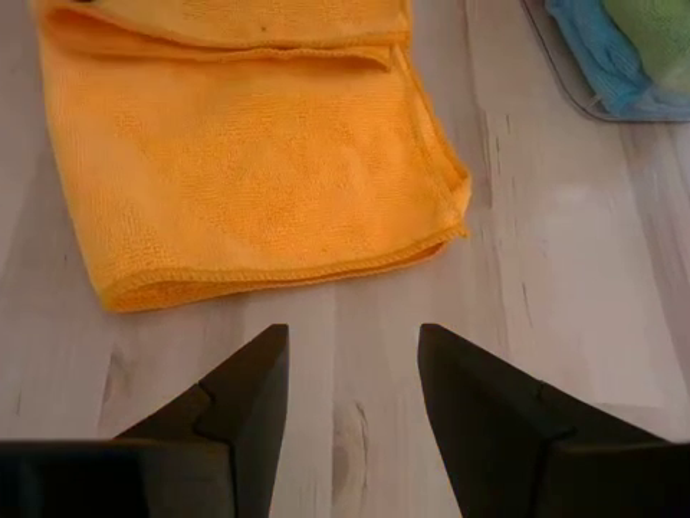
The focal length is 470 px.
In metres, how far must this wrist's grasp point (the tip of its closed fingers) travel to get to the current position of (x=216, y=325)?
0.10

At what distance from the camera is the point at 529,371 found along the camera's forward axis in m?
0.24

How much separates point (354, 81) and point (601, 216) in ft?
0.57

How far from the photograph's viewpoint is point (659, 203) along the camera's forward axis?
0.32 meters

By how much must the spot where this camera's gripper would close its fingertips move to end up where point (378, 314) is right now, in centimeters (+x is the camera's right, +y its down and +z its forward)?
(1.2, 0.7, 11.2)

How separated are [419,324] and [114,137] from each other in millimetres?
164

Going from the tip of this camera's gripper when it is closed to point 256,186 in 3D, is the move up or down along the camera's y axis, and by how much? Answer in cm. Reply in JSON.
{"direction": "up", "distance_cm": 5.4}

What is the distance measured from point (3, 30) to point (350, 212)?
0.607ft

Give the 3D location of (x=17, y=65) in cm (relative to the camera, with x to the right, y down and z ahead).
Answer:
(-15.1, -8.9, 20.6)

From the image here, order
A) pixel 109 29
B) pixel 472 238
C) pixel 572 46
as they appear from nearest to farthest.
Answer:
pixel 109 29 → pixel 472 238 → pixel 572 46

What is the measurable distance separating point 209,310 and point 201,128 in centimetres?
8.9

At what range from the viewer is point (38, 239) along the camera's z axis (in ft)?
0.59

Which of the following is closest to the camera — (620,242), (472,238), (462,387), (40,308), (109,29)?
(462,387)

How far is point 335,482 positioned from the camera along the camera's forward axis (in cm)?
18.7

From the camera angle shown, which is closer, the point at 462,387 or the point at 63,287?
the point at 462,387

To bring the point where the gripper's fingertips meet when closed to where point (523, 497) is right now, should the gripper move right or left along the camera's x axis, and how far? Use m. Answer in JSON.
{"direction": "right", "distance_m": 0.021}

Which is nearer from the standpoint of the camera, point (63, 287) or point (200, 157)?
point (63, 287)

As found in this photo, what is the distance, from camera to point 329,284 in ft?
0.71

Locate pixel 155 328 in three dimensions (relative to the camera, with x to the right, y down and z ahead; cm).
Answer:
(-7.7, 2.8, 18.4)

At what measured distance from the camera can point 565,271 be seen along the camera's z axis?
0.27 metres

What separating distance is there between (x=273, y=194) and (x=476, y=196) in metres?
0.12

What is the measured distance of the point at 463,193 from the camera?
0.801ft

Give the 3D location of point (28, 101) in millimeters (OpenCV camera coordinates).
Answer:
(-143, -71, 201)

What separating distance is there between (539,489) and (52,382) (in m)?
0.17

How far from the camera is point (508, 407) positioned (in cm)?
7.0

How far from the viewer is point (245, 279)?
0.631ft

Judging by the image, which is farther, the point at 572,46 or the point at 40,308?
the point at 572,46
